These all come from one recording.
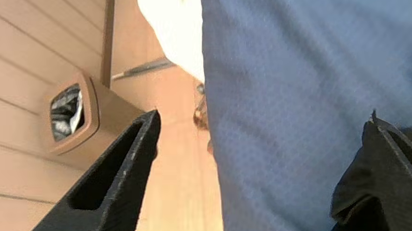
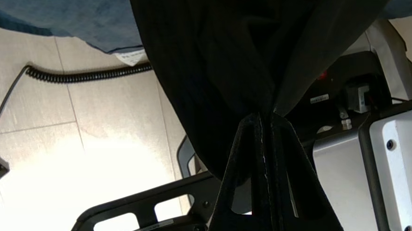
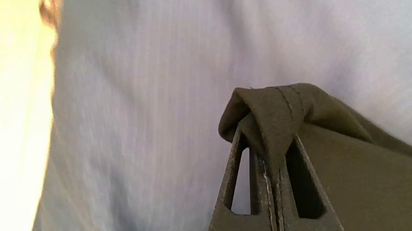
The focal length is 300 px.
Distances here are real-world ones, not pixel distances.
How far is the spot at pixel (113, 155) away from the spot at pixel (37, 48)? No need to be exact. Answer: 32 inches.
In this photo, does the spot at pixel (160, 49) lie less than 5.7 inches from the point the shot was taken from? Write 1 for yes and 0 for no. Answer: 0
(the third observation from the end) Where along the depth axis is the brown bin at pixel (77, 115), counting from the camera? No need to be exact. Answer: 38 inches.
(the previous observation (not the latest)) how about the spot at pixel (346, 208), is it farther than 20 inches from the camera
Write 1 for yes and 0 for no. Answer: 0
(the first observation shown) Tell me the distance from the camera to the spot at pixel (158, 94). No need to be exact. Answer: 50 inches.
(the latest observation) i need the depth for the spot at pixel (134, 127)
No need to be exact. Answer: 8 inches.
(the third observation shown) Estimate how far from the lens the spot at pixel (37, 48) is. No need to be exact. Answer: 35 inches.
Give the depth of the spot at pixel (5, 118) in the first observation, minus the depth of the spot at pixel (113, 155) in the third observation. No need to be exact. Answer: 28 inches.
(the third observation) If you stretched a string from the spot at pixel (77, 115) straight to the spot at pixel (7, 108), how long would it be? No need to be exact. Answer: 30 inches.
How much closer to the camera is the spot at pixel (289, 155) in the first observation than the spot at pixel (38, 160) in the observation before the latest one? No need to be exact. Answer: 19 inches.
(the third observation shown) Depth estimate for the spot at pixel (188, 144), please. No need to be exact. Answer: 8 inches.
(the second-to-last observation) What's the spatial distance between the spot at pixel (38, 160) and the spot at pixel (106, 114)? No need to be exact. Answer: 7 inches.
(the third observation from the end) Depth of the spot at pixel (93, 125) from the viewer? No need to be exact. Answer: 35 inches.
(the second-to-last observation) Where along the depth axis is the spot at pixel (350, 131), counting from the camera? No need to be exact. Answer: 11 inches.
